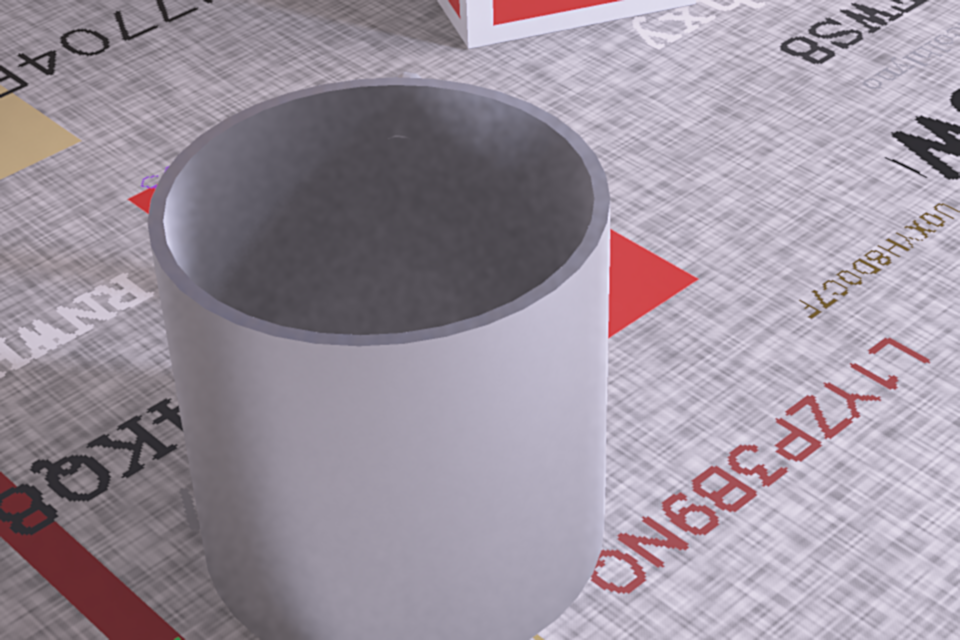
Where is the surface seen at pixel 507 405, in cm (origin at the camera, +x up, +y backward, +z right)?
(-1.5, -33.5, 0.5)

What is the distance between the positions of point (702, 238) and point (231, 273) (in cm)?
14.4

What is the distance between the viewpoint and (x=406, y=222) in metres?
0.405

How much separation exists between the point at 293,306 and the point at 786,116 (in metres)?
0.182

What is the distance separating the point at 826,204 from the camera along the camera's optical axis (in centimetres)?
49.3

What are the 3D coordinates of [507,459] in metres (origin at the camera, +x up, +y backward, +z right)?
(-0.026, -0.343, 0.005)

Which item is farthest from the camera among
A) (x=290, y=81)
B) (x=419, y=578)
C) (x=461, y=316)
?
(x=290, y=81)

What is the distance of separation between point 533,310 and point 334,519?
2.22 inches

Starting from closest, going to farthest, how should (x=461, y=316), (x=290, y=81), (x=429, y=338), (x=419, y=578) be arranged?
1. (x=429, y=338)
2. (x=419, y=578)
3. (x=461, y=316)
4. (x=290, y=81)

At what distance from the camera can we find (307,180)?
0.393m

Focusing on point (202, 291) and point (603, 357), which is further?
point (603, 357)

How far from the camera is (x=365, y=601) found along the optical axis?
14.10 inches

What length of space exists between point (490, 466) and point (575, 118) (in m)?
0.207

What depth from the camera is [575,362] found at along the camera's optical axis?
1.132 feet

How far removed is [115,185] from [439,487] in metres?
0.204

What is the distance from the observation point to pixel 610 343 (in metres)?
0.451

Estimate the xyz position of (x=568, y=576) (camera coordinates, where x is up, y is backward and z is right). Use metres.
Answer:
(-0.052, -0.379, 0.018)

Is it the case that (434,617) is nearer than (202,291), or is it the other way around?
(202,291)

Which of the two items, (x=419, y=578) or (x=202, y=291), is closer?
(x=202, y=291)

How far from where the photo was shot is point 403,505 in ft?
1.121

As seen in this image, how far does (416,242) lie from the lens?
16.06 inches

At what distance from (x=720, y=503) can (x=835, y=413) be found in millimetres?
41

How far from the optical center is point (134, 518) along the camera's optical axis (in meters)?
0.409
